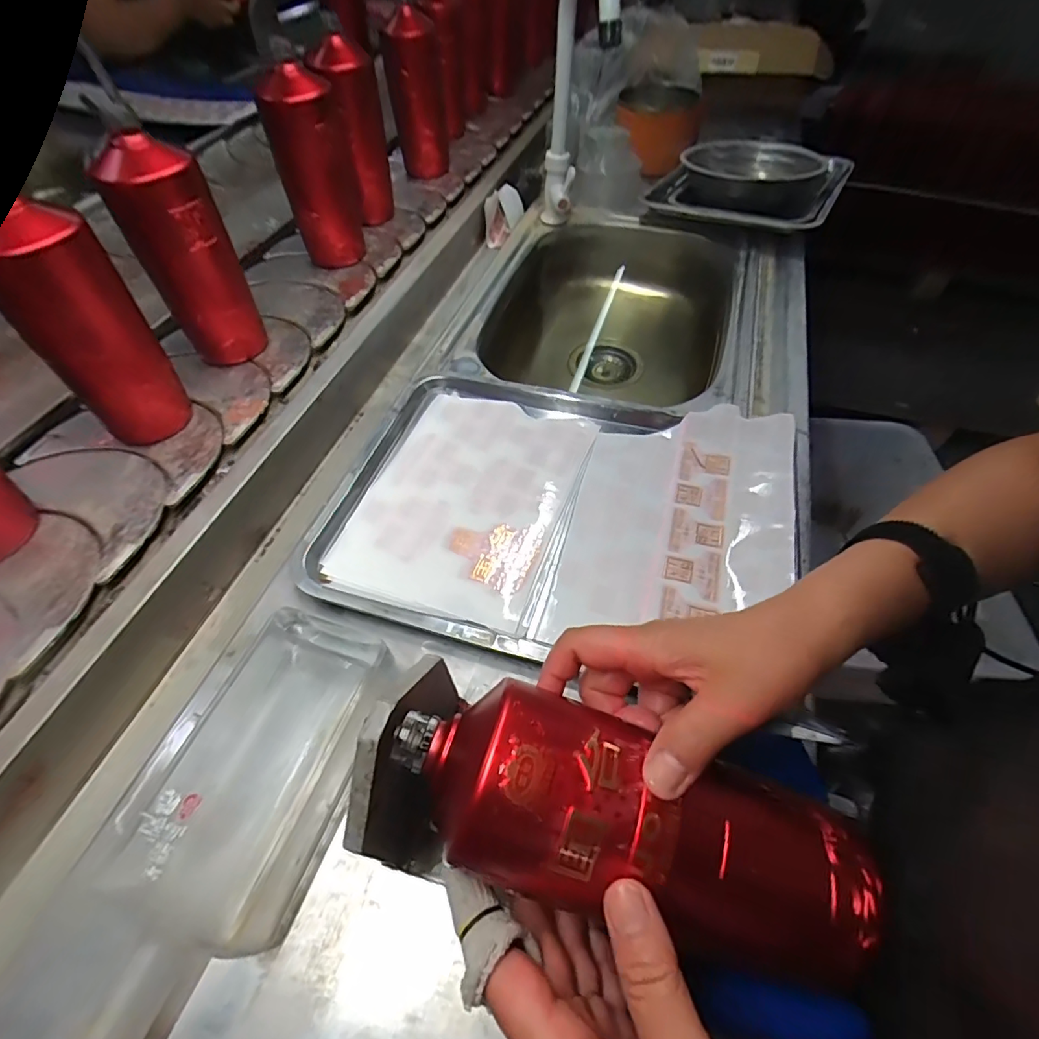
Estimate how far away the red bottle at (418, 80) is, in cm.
78.3
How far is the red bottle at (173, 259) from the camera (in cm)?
49.7
